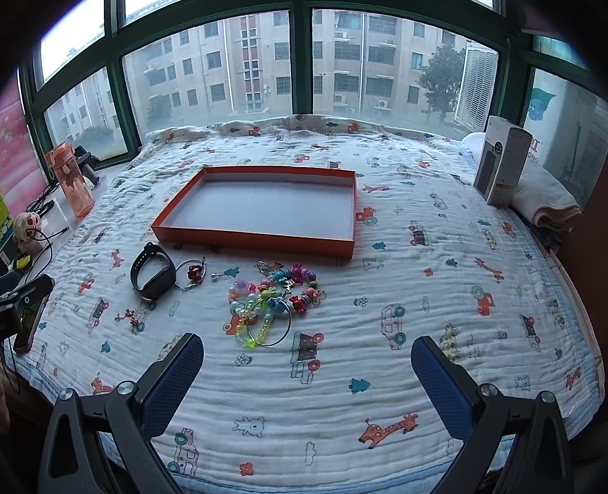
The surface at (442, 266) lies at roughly 30 centimetres from the camera.
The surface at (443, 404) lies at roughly 7 centimetres from the camera.
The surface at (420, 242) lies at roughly 33 centimetres from the camera.
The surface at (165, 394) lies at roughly 7 centimetres from the camera.
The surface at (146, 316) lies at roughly 25 centimetres from the camera.
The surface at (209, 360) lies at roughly 21 centimetres from the camera.
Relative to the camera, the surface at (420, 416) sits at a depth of 16 centimetres.
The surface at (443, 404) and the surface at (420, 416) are 14 centimetres apart.
